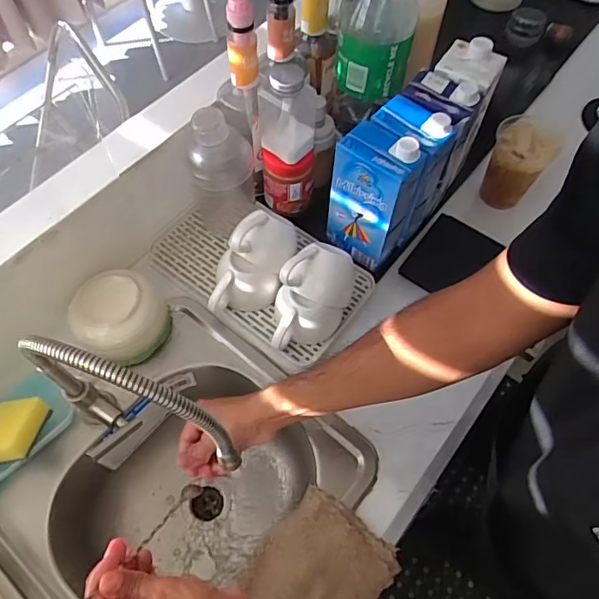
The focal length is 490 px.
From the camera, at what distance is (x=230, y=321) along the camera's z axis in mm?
675

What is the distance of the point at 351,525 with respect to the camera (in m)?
0.56

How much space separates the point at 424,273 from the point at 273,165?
280 mm

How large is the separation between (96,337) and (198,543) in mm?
318

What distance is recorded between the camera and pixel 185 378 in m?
0.67

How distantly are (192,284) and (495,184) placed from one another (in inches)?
18.67

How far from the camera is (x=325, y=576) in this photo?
53.6 centimetres

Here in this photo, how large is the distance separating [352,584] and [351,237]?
0.43 metres

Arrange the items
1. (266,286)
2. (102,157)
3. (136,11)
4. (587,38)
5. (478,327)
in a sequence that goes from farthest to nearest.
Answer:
(136,11) → (587,38) → (266,286) → (102,157) → (478,327)

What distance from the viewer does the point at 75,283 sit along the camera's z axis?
67.4 centimetres

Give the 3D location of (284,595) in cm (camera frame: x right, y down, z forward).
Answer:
(-1.6, 31.8, 52.8)

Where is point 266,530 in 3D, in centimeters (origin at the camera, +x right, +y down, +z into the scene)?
(-4.6, 32.1, 68.1)

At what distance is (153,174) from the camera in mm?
654

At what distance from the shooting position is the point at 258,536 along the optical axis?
67.8 centimetres

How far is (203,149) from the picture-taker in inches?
23.69

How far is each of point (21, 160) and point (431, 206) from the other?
3.806ft

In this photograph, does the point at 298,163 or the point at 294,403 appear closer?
the point at 294,403

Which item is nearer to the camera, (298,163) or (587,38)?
(298,163)

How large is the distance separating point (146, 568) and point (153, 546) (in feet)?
0.99

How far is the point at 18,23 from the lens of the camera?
1.74 m

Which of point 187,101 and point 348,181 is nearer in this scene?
point 348,181

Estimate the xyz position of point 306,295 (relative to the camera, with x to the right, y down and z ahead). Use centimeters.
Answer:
(1.0, -0.5, 64.2)

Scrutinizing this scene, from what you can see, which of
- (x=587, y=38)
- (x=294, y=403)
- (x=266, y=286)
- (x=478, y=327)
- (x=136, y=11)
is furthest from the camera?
(x=136, y=11)
